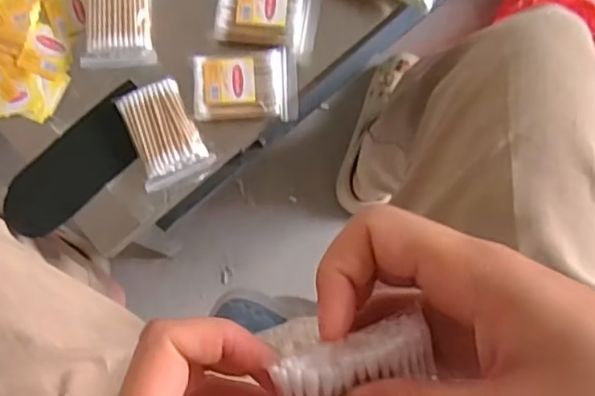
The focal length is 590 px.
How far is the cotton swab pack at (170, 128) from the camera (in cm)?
52.4
